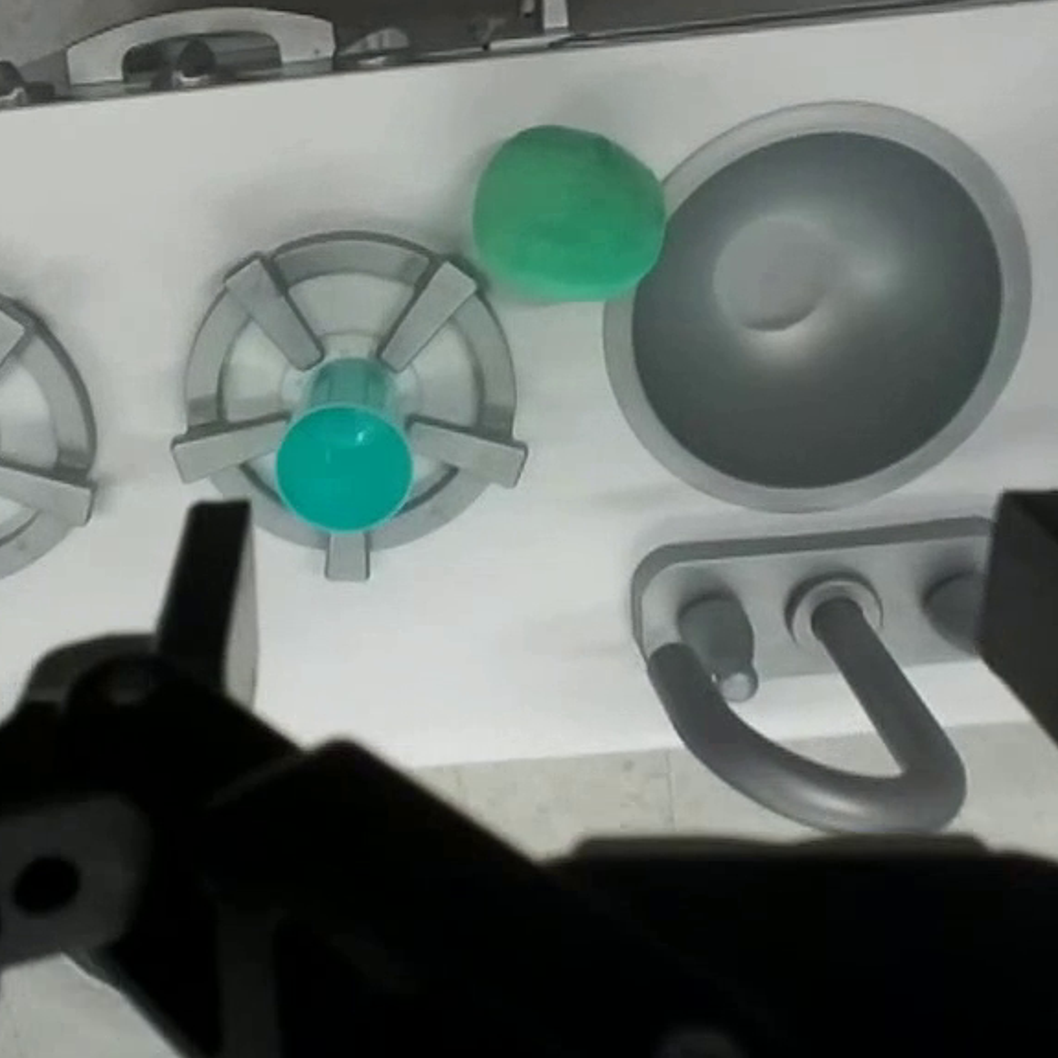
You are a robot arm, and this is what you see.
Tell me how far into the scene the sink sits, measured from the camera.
The sink sits about 21.6 inches away.
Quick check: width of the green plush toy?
About 2.8 inches, judging by the image.
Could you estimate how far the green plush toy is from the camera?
I'd estimate 19.4 inches.
